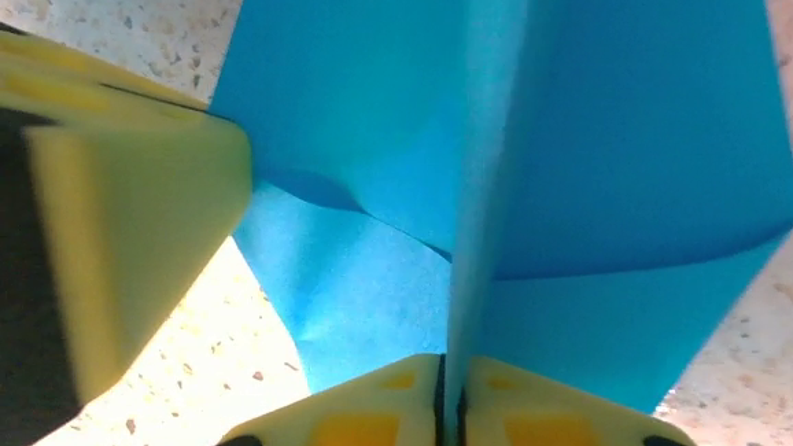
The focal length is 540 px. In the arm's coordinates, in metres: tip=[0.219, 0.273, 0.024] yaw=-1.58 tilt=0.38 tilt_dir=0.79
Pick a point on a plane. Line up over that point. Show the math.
Plane: at (604, 121)
Spot straight below the gripper: (470, 338)
Error right in the image ≈ 0.024 m
Error up in the image ≈ 0.044 m
Image right, in the arm's axes = (cos(yaw), sin(yaw)) = (cos(-1.58), sin(-1.58)) = (-0.009, -1.000)
Image up, in the arm's axes = (-sin(yaw), cos(yaw)) = (1.000, -0.009)
Move = error right × image right + error up × image up = 0.024 × (-0.009, -1.000) + 0.044 × (1.000, -0.009) = (0.044, -0.024) m
New position = tip + move = (0.219, 0.273) + (0.044, -0.024) = (0.263, 0.249) m
Length of the move = √(0.044² + (-0.024)²) = 0.050 m
Lined up to begin with (within 0.02 m)? 0.050 ≥ 0.02, so no
